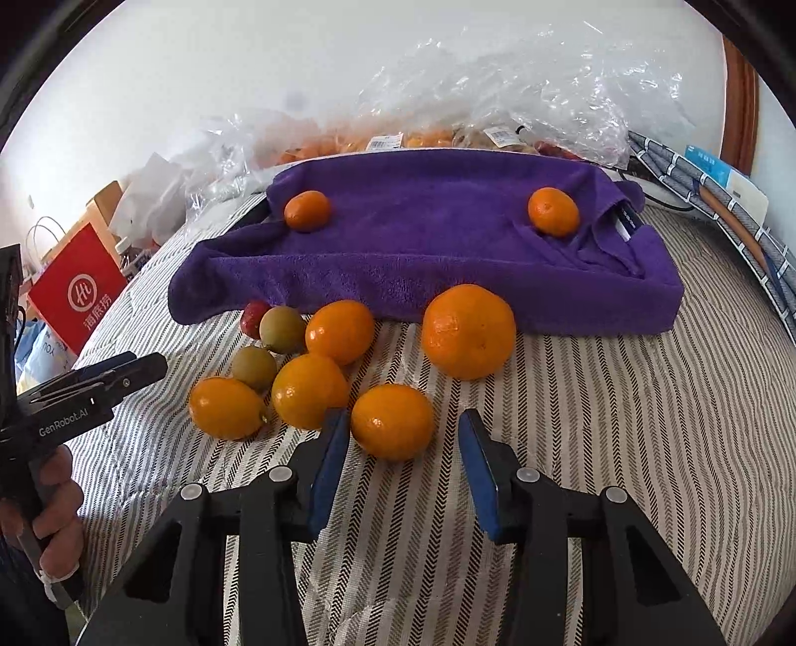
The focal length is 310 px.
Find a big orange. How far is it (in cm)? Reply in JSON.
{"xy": [468, 333], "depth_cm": 12.1}
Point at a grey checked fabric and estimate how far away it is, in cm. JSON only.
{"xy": [576, 393], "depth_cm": 12.9}
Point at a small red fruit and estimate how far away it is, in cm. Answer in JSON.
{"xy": [255, 310], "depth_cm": 16.9}
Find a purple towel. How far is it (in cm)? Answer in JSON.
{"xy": [421, 223], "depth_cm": 23.1}
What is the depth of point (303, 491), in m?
0.07
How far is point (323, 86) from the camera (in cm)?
35.9
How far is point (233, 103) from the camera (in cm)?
38.2
